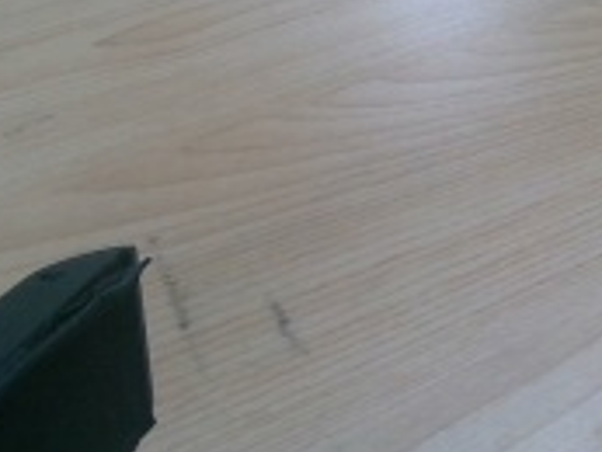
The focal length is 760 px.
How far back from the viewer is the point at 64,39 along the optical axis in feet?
0.816

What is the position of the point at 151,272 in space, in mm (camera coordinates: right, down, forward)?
(-36, 12, 192)

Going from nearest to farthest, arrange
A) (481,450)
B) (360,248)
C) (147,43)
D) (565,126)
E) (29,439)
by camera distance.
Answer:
(29,439) < (481,450) < (360,248) < (565,126) < (147,43)

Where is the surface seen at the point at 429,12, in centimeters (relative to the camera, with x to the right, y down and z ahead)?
(4.4, -7.2, 25.1)

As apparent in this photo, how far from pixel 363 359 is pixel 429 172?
0.061 meters

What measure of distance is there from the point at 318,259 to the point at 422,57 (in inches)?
3.29

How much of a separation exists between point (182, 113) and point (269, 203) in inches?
1.71

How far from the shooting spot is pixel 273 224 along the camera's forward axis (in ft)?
0.654

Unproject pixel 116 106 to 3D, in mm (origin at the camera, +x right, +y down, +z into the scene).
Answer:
(-52, -35, 229)

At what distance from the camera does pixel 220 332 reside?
0.593ft

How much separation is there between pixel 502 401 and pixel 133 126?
0.128 m

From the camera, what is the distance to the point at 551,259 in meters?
0.187

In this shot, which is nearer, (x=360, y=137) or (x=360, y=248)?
(x=360, y=248)

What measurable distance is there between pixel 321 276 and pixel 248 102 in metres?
0.066

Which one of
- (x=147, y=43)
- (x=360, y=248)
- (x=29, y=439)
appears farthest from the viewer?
(x=147, y=43)

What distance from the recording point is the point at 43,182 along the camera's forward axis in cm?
21.2

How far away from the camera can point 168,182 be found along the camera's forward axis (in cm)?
21.0

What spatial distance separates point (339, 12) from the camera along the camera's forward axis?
0.827 ft

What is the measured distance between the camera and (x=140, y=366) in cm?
9.3

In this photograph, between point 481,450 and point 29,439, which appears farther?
point 481,450

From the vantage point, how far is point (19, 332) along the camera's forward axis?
0.076 m

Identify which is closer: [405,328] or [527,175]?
[405,328]

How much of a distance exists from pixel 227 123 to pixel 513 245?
0.089 meters
